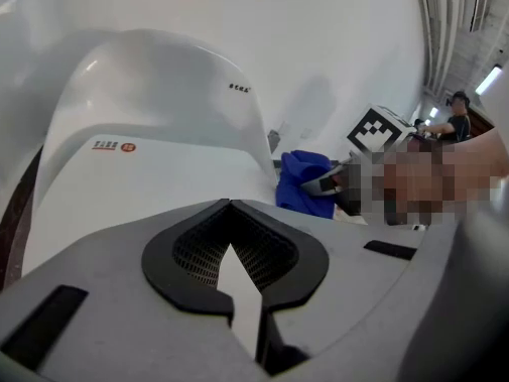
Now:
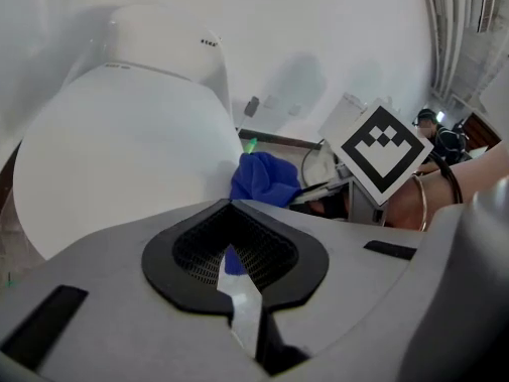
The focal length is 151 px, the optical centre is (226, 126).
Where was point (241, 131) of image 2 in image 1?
hidden
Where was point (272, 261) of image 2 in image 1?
on the gripper
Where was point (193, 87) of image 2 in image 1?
[228, 158]
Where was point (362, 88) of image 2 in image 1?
[367, 100]
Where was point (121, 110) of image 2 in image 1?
hidden
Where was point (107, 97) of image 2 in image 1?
hidden
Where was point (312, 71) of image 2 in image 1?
[324, 91]
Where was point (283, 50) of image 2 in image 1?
[298, 74]
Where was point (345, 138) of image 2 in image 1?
moved
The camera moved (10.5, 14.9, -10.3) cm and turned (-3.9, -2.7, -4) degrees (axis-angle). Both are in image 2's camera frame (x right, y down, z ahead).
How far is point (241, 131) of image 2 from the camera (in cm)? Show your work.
Match in image 1: hidden, so can't triangulate
Depth ≈ 115.2 cm
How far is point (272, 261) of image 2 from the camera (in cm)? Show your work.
Match in image 1: it moves with the camera, so can't triangulate
Depth ≈ 6.3 cm
